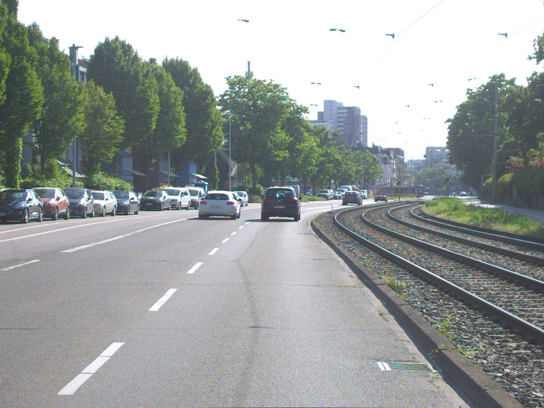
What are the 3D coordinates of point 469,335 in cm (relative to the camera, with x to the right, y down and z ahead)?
(213, 141, 1253)

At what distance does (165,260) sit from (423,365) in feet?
46.1

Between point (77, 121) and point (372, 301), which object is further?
point (77, 121)

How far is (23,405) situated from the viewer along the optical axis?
27.3 ft

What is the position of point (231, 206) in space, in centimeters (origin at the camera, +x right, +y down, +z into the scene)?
(-193, 10, 5473)

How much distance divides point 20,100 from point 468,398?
52435 millimetres

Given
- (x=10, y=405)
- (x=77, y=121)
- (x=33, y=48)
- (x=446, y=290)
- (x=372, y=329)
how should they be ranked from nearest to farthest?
(x=10, y=405) → (x=372, y=329) → (x=446, y=290) → (x=33, y=48) → (x=77, y=121)

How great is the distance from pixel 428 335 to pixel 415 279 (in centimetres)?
896

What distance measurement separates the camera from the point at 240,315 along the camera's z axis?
14305mm

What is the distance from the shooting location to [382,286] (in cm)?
1808

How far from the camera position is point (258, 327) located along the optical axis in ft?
42.8

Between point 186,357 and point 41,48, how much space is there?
51.7 meters

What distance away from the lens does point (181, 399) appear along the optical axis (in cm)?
852

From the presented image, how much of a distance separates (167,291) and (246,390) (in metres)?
8.48

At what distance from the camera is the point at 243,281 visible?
19418 mm

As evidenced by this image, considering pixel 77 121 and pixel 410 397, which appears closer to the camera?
pixel 410 397

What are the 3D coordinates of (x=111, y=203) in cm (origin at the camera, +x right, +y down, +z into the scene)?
(-907, -3, 6599)

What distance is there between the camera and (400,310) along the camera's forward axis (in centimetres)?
1492

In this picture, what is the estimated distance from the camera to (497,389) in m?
8.53

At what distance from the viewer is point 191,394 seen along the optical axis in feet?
28.7

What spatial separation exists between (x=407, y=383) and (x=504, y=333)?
155 inches

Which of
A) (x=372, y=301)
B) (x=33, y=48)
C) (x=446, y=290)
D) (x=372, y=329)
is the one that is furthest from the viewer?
(x=33, y=48)

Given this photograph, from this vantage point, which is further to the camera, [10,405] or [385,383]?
[385,383]
